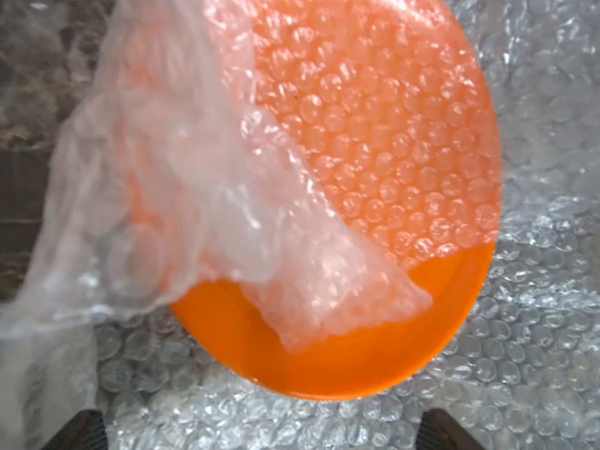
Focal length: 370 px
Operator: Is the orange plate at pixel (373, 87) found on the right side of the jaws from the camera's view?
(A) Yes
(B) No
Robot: A
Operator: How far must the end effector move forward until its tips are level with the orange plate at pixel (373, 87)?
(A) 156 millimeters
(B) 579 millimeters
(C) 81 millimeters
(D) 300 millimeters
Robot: C
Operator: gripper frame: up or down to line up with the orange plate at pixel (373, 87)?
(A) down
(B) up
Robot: B
